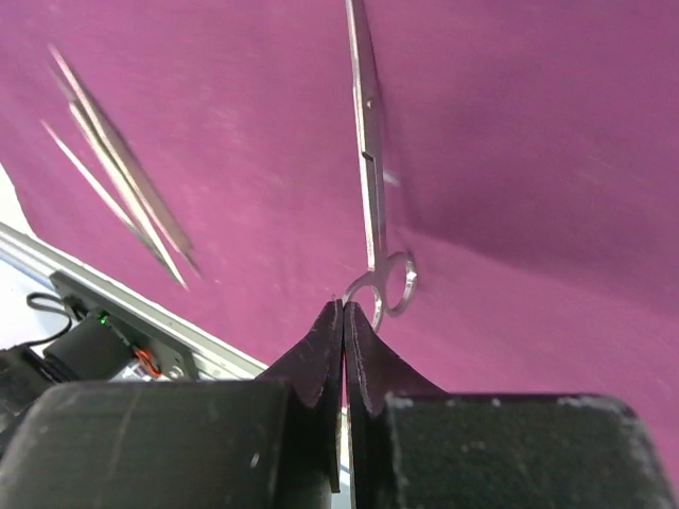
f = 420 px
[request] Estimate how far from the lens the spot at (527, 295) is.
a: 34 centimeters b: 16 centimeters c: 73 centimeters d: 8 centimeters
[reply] b
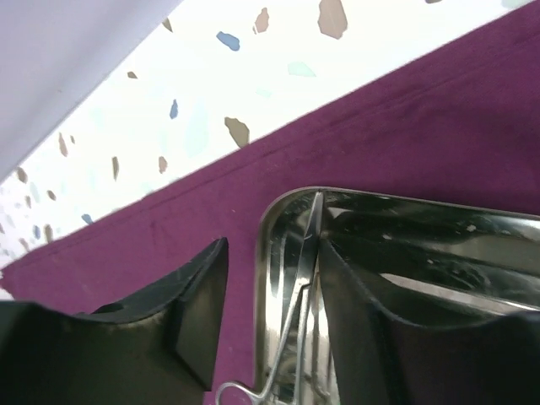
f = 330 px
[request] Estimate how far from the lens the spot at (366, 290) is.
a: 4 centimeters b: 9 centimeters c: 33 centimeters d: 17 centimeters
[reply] b
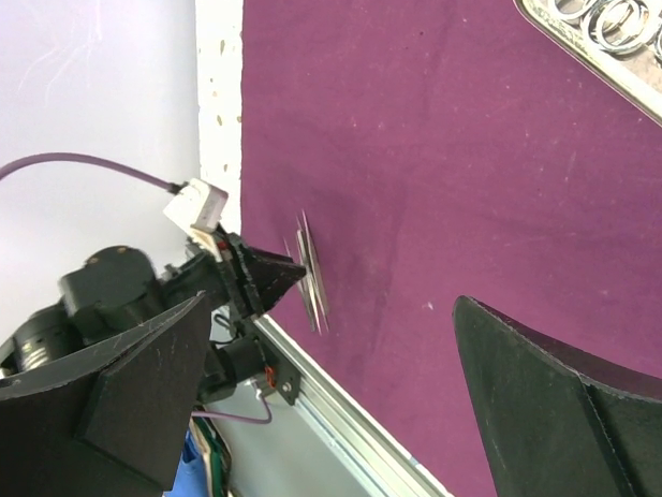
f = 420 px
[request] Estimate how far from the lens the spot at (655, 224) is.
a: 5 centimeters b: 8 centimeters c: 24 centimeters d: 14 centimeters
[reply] c
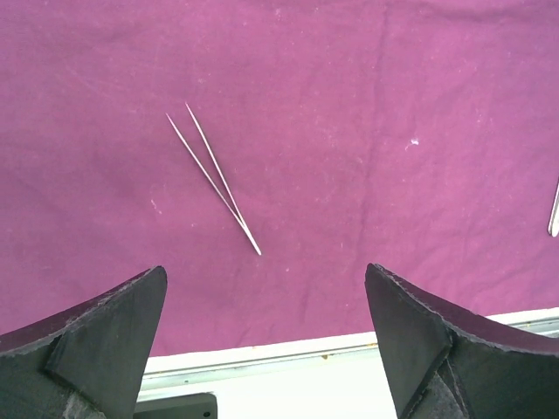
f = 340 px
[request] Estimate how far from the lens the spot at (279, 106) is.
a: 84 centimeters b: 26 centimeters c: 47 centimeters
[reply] b
